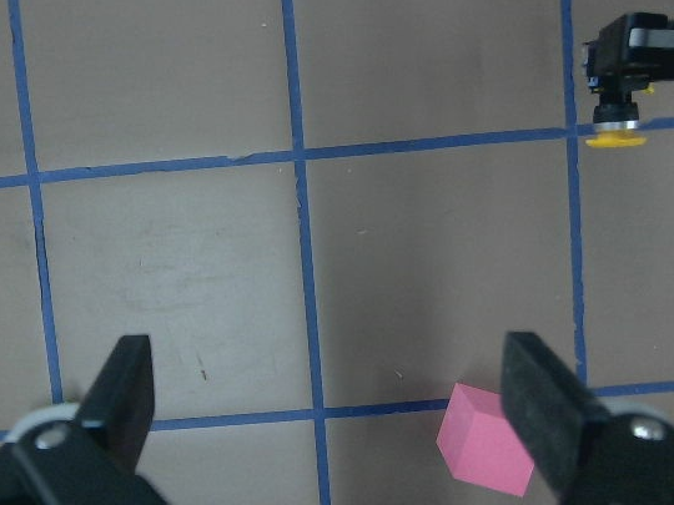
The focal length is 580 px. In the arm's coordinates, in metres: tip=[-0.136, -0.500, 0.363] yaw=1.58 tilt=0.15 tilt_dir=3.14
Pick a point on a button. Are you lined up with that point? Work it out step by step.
Button: pixel (619, 119)
Going straight down, the gripper lands at: (307, 224)
Offset right in the image ≈ 0.194 m
Offset up in the image ≈ 0.076 m
Image right, in the arm's axes = (cos(yaw), sin(yaw)) = (cos(1.58), sin(1.58)) = (-0.009, 1.000)
Image up, in the arm's axes = (-sin(yaw), cos(yaw)) = (-1.000, -0.009)
Move = offset right * image right + offset up * image up = 0.194 * (-0.009, 1.000) + 0.076 * (-1.000, -0.009) = (-0.078, 0.193) m
Target = tip + move = (-0.136, -0.500) + (-0.078, 0.193) = (-0.214, -0.307) m
Distance to move = sqrt((-0.078)^2 + 0.193^2) = 0.208 m
Lined up (within 0.02 m)? 0.208 >= 0.02, so no
